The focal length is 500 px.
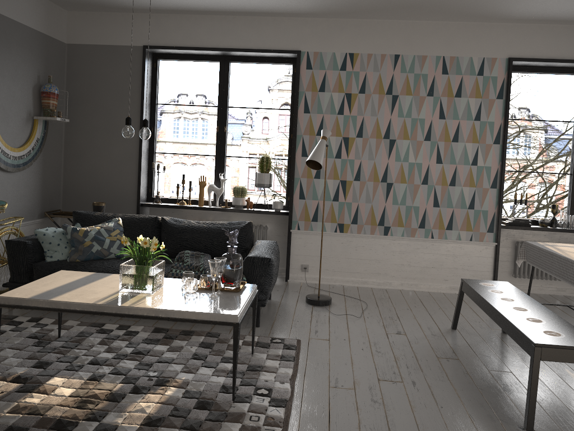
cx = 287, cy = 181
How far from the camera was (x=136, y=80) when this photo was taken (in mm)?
5786

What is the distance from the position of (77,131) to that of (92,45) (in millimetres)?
1020

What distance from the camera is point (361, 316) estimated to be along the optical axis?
4515mm

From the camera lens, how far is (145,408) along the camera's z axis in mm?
2640

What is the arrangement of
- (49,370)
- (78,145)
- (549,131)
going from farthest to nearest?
(549,131) > (78,145) > (49,370)

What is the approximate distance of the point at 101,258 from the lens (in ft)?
14.6

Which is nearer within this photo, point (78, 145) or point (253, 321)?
point (253, 321)

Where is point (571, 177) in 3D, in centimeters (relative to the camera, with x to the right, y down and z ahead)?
(322, -4, 561)

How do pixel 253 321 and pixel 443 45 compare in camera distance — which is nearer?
pixel 253 321

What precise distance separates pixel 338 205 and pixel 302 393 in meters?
2.86

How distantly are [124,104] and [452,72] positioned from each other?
3.76m

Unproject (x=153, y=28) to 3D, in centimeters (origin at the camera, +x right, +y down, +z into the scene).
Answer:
(-154, -177, 575)

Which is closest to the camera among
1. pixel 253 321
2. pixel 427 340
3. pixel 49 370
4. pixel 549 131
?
pixel 49 370

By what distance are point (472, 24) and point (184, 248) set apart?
3885mm

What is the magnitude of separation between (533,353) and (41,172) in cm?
502

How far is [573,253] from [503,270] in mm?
2074

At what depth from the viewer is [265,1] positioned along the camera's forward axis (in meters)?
5.11

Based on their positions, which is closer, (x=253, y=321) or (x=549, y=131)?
(x=253, y=321)

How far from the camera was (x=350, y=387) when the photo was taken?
3078mm

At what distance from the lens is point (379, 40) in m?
5.53

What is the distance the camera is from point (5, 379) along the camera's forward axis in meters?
2.90

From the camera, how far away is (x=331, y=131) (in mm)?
5613

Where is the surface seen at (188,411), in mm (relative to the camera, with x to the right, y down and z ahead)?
(-527, 1225, 2644)
